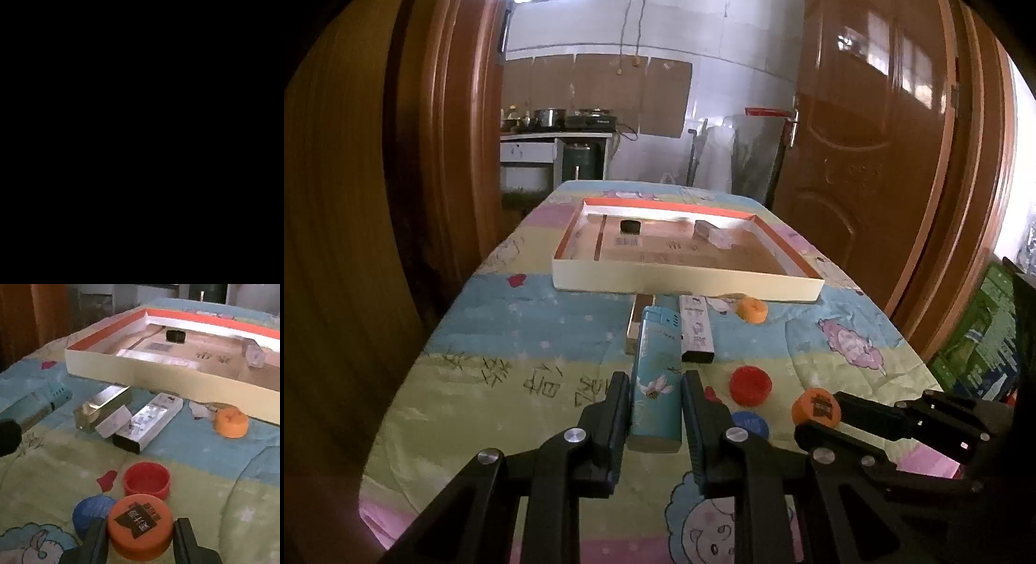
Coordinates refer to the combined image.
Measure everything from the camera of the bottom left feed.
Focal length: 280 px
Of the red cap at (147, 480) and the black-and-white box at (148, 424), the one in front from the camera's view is the red cap.
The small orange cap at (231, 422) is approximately 1.2 inches in width.
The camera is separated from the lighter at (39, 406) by 6.4 inches.
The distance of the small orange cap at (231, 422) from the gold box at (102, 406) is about 4.4 inches.
